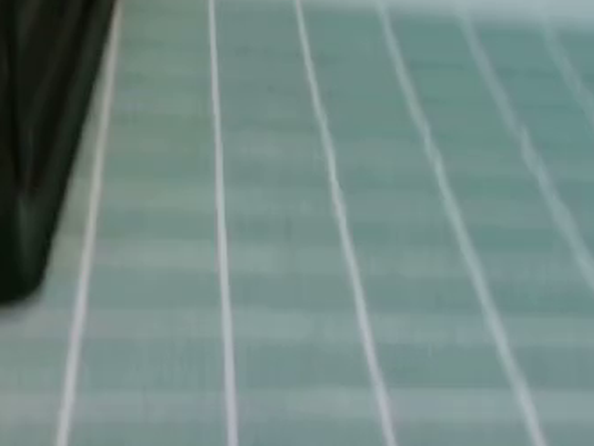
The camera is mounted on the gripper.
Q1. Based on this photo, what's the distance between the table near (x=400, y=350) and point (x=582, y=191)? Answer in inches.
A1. ~4.4 inches

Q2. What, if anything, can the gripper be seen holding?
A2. Nothing that can be seen

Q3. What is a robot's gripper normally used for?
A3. Grasping and moving objects

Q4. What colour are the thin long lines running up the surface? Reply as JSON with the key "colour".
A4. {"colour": "white"}

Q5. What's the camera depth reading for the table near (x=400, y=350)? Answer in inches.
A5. ~11.8 inches

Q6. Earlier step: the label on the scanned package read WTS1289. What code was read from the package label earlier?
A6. WTS1289

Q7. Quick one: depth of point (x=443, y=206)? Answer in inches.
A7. ~14.0 inches

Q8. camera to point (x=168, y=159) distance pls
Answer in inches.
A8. ~14.1 inches

